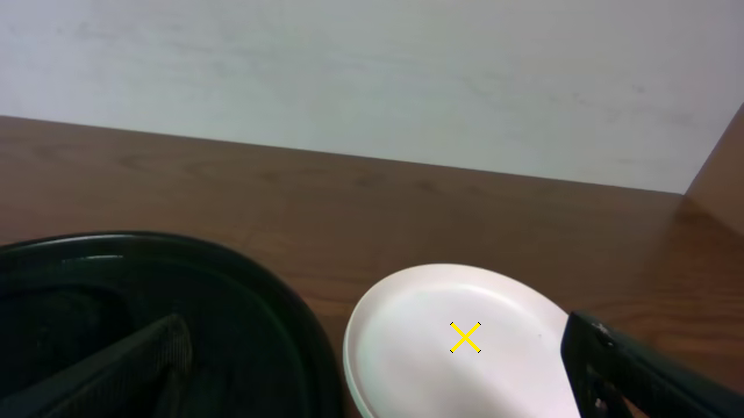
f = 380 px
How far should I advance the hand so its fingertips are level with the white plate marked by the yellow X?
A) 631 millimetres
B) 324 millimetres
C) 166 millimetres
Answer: C
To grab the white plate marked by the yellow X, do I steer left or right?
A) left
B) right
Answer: B
